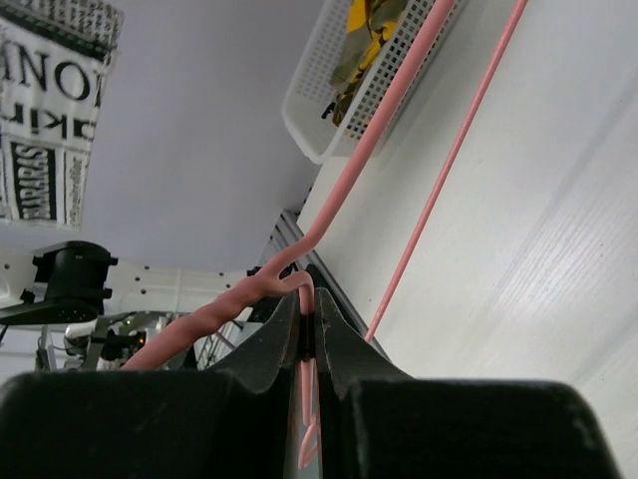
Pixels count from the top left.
1. Estimate the camera's range to point <183, 113>.
approximately 28.5 inches
2. Tell me: point <513, 40> or point <593, 131>, which is nearer the camera?
point <593, 131>
3. Depth order question: does point <452, 372> come after point <242, 126> going away from the camera?
no
4. Which is nearer in depth, point <335, 251> or point <507, 394>?
point <507, 394>
